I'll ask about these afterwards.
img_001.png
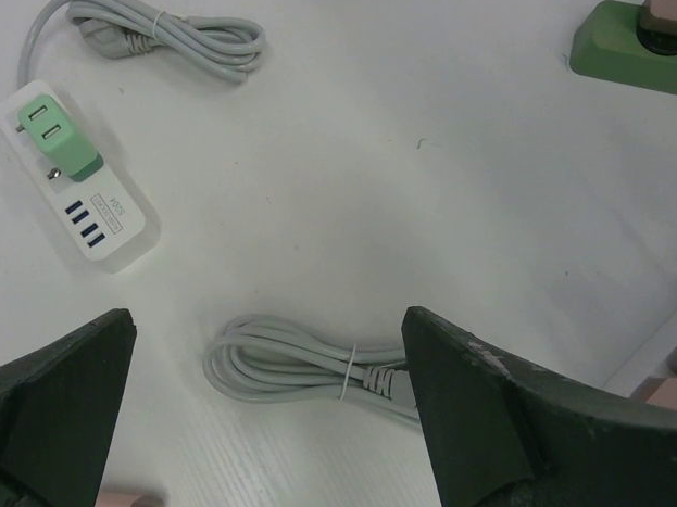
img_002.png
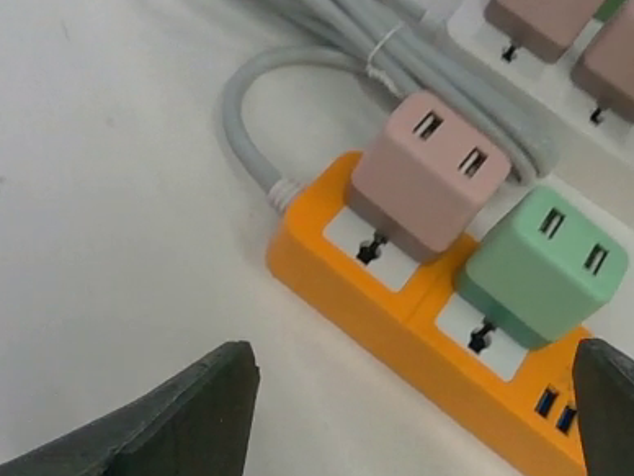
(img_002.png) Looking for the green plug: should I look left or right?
right

